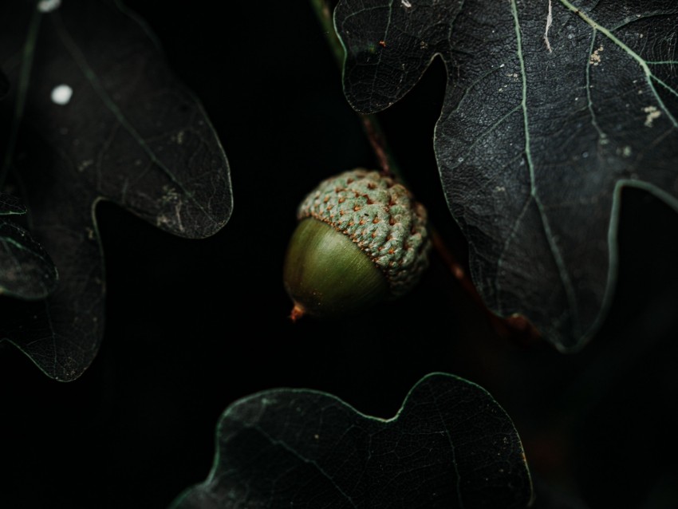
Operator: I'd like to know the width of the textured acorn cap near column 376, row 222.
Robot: 0.7 inches
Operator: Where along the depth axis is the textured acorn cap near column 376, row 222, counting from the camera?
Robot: 4.9 inches
